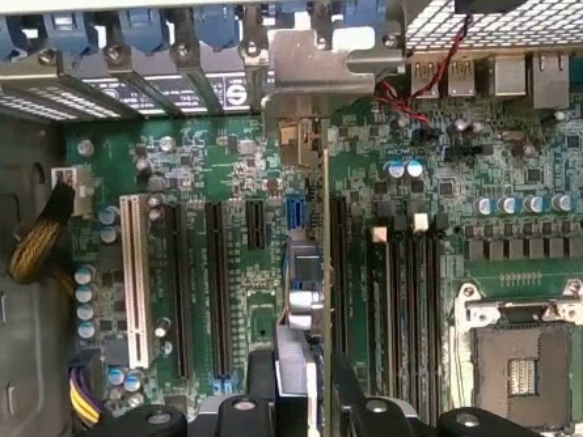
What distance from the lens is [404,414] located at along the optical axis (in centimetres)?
10.5

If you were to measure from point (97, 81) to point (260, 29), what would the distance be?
0.056 metres

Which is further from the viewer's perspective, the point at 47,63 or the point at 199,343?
the point at 199,343

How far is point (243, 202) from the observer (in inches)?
10.33

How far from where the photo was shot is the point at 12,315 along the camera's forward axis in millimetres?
211

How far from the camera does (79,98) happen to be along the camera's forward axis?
19.0cm

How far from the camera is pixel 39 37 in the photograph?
0.145 m

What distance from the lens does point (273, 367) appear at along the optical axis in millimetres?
135

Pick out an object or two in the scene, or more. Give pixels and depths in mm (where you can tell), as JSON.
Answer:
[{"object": "gpu", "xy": [321, 262]}, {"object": "square socket", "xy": [523, 367], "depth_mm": 277}]

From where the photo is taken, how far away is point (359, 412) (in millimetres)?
106

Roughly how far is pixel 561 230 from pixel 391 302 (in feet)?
0.315

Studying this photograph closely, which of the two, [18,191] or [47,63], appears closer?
[47,63]

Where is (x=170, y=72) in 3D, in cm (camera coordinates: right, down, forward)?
(-3.8, -4.6, 16.0)

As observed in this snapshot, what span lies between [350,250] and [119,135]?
0.432ft

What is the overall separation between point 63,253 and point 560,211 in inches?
10.05

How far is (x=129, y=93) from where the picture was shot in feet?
0.611

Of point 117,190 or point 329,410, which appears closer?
point 329,410

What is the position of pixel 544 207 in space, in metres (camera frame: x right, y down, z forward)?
(0.129, -0.006, 0.272)
